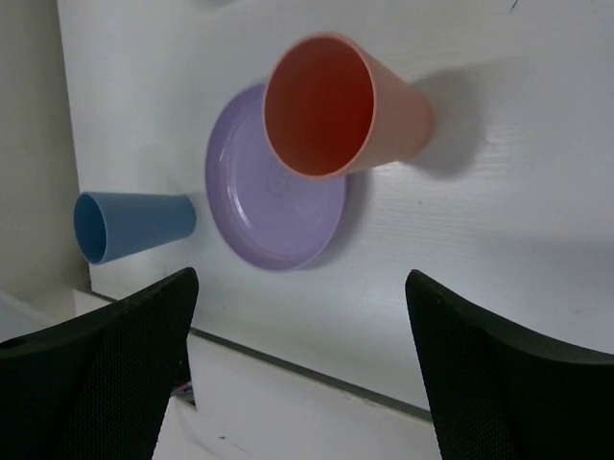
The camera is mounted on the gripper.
Q1. Someone directly behind the camera, looking where it looks, wants to face the blue cup. Should they turn right or left?
[A] left
[B] right
A1. [A] left

Q2. Scanning this image right to left, as in Arabic, would you reach the blue cup before or after the centre?
[A] before
[B] after
A2. [B] after

